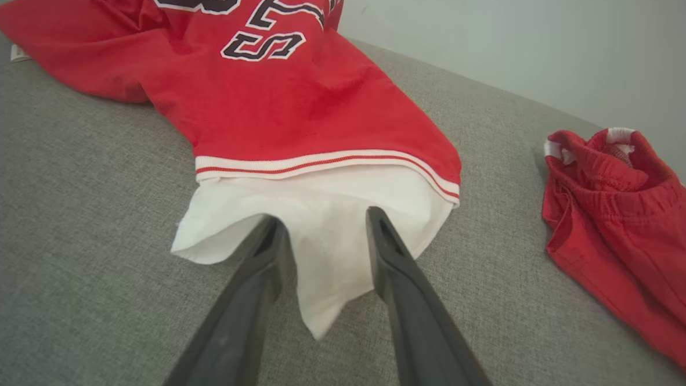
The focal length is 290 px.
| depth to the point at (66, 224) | 14 cm |
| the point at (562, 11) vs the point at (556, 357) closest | the point at (556, 357) |
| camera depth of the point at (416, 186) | 17 cm |
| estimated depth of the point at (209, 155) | 17 cm |
